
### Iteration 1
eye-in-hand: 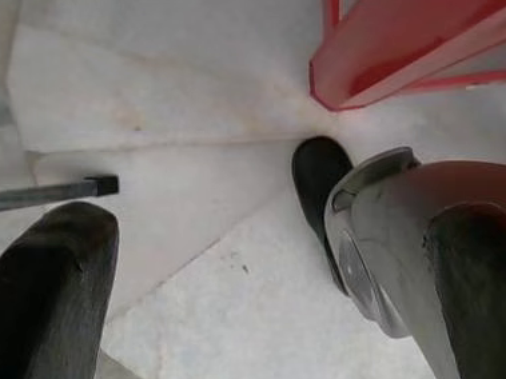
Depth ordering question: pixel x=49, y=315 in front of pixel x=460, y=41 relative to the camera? yes
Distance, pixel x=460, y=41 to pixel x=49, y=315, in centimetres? 24.5 centimeters

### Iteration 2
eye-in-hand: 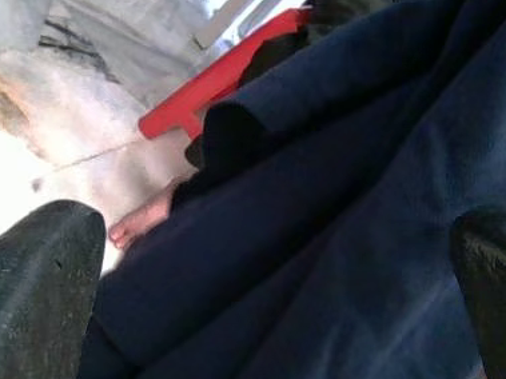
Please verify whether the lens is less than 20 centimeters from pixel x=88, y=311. yes
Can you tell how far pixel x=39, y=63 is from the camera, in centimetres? 106.7 centimeters
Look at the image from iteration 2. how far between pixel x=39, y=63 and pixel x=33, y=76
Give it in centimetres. 4.2 centimeters
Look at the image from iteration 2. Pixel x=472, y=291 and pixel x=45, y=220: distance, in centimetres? 7.0 centimeters

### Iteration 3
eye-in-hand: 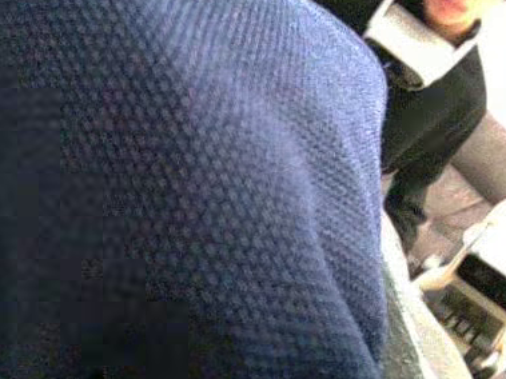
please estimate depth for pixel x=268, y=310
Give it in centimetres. 5.2 centimeters
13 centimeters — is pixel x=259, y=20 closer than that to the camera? yes

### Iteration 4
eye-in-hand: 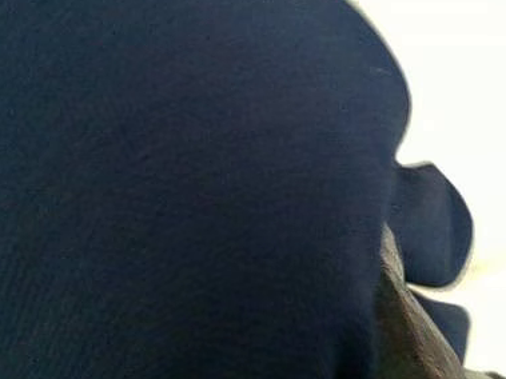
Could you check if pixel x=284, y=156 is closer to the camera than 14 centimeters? yes
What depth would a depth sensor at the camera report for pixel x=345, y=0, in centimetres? 8.0 centimeters
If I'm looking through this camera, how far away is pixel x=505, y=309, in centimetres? 66.2 centimeters

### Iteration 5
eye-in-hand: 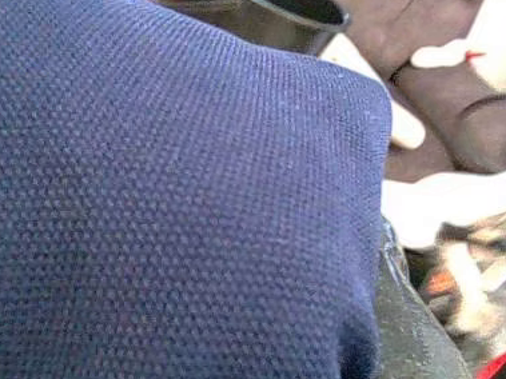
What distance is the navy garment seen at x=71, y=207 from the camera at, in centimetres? 5.5 centimeters
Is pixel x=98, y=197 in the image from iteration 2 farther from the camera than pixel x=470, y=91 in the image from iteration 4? yes
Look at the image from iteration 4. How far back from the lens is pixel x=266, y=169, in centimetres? 5.9 centimeters
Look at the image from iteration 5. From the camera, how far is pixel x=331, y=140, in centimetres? 6.6 centimeters
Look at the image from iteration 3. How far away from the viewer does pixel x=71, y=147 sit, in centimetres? 5.2 centimeters
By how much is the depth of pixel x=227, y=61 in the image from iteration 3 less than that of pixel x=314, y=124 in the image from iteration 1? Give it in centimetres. 55.4 centimeters
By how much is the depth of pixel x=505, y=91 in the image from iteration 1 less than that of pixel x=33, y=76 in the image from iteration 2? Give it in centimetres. 44.7 centimeters
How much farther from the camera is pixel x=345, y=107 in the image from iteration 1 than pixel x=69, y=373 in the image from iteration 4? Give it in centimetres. 52.5 centimeters
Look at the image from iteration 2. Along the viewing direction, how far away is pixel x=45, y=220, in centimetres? 8.2 centimeters
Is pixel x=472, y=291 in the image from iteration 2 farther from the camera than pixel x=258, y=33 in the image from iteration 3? yes
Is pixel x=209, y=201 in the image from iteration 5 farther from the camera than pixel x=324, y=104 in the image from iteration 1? no
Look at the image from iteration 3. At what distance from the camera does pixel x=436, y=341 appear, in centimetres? 7.4 centimeters
